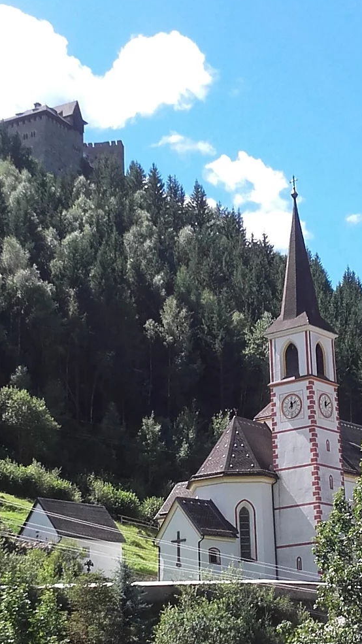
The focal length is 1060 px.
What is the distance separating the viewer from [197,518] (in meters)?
56.4

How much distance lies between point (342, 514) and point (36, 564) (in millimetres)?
21068

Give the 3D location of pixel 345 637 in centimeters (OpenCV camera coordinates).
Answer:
(429, 825, 2706)

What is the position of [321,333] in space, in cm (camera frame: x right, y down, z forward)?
(833, 80, 6213)

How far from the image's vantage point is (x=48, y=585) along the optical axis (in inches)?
1589

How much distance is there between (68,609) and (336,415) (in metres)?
23.6

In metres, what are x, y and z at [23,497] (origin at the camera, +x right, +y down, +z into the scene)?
(-11.06, 12.52, 74.29)

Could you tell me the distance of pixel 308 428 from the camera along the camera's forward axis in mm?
59586

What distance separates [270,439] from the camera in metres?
63.2

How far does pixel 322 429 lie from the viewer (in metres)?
60.4

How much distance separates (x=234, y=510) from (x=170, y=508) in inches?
149

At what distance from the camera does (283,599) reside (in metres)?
50.3

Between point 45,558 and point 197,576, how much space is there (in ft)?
29.4

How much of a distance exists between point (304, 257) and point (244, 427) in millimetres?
11001

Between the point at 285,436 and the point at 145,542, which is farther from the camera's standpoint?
the point at 145,542

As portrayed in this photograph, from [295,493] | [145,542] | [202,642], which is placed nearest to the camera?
[202,642]

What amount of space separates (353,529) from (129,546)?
138 feet

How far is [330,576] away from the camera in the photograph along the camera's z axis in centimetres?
2788

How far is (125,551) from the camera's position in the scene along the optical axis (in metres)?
65.5

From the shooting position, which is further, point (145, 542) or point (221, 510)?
point (145, 542)

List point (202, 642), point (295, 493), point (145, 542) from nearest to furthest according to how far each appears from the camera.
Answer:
point (202, 642), point (295, 493), point (145, 542)

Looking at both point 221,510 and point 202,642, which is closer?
point 202,642

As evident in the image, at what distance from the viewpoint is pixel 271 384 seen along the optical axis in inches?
2451
